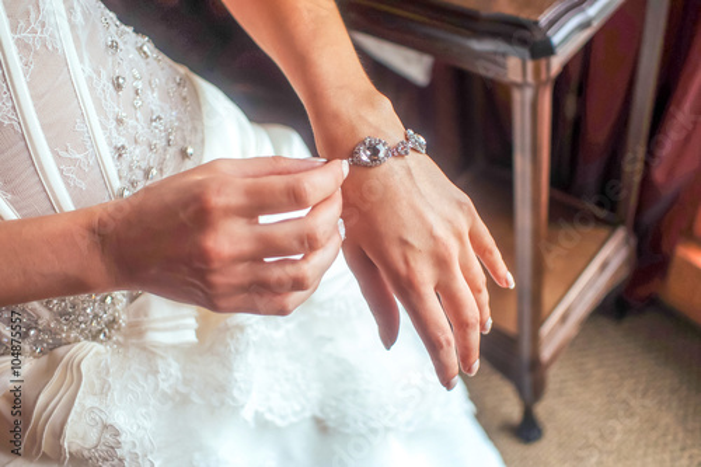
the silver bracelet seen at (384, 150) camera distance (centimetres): 56.0
